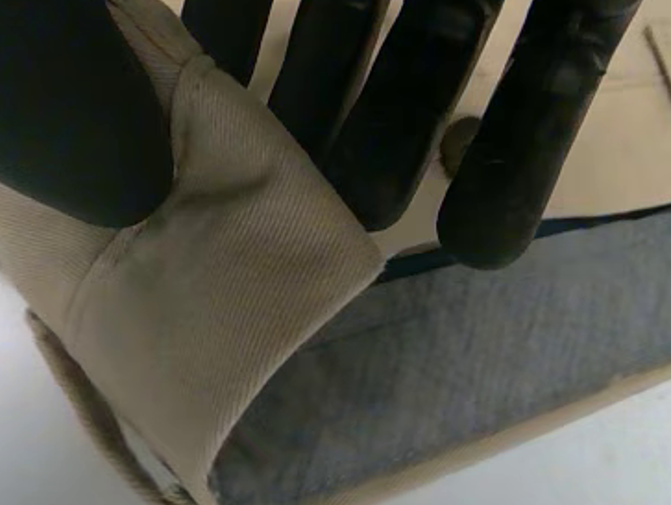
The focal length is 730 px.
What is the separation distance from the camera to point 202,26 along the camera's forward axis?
0.146 metres

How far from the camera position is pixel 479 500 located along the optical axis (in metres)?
0.159

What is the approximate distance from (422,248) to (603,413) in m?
0.058

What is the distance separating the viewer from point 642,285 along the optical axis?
0.203 m

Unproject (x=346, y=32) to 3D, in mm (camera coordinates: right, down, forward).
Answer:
(2, -42, 139)

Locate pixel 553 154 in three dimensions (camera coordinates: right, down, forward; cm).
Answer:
(3.4, -1.6, 12.0)

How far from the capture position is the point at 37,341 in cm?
13.3

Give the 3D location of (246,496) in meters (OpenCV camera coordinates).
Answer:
(-0.017, 0.048, 0.141)

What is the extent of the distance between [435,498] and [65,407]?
0.078 metres

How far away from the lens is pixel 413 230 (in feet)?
0.586

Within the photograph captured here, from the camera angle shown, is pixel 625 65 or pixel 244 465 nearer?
pixel 244 465

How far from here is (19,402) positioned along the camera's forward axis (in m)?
0.129

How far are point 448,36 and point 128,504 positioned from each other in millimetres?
100

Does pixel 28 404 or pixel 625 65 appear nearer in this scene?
pixel 28 404

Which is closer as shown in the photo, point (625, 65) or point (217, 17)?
point (217, 17)

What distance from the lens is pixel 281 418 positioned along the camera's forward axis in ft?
0.493

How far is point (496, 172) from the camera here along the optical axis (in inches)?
4.76

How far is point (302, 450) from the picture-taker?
0.489 ft

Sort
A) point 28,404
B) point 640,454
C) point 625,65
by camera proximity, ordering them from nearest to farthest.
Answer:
1. point 28,404
2. point 640,454
3. point 625,65

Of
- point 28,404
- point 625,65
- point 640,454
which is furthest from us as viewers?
point 625,65

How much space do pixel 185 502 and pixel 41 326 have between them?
0.140ft

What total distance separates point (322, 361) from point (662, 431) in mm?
89
